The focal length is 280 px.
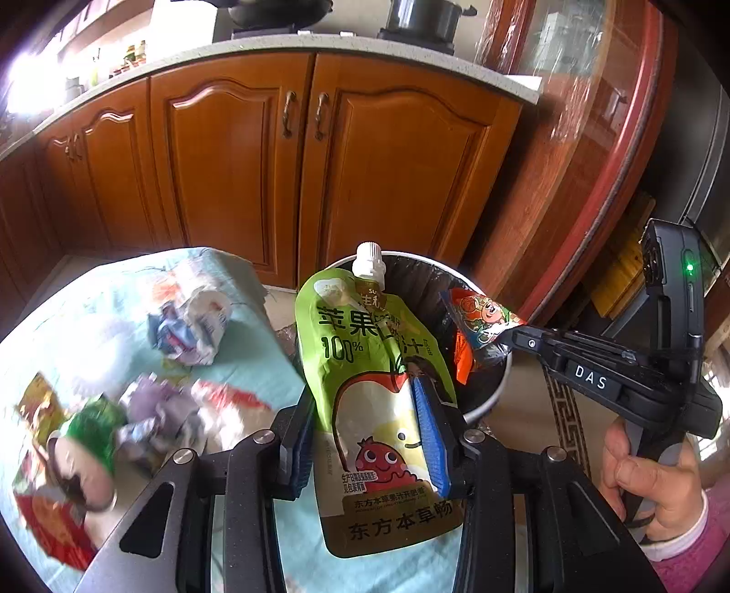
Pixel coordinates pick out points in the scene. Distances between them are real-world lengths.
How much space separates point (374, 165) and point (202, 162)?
0.381 metres

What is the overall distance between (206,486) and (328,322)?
7.5 cm

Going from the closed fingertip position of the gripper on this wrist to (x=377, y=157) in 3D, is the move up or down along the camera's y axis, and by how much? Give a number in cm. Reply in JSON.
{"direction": "up", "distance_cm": 30.9}

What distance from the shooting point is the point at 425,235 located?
588mm

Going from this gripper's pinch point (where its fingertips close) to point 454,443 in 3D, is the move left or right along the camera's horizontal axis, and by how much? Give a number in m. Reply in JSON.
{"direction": "right", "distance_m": 0.026}

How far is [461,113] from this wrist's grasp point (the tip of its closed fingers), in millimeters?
487

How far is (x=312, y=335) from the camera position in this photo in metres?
0.107

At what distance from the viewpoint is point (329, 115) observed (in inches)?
16.81

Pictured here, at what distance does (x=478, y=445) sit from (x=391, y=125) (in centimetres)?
50.4

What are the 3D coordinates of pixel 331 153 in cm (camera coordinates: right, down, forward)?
(-6.6, -29.5, 49.3)

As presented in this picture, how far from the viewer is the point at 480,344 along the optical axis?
24.3 centimetres

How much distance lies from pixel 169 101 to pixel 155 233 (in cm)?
39.7

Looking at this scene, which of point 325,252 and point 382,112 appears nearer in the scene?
point 382,112

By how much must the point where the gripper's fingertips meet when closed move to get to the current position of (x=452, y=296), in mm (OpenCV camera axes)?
(82, -45, 138)

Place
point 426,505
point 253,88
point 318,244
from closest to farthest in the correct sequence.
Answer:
point 426,505 < point 253,88 < point 318,244

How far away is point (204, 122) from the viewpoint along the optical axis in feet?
1.428

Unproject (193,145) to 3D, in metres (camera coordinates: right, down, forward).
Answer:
(-0.380, -0.355, 0.472)

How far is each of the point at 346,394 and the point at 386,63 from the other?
50.1 cm

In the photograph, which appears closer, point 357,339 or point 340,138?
point 357,339

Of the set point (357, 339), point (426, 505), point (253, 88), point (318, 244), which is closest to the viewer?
point (426, 505)

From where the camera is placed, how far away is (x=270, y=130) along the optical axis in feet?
1.484

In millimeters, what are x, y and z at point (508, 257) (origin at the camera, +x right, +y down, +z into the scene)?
(320, -115, 590)

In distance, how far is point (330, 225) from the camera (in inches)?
23.69

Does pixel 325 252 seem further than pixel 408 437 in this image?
Yes

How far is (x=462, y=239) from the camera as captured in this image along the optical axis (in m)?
0.580

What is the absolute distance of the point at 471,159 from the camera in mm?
461

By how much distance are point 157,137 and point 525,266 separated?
91.2 cm
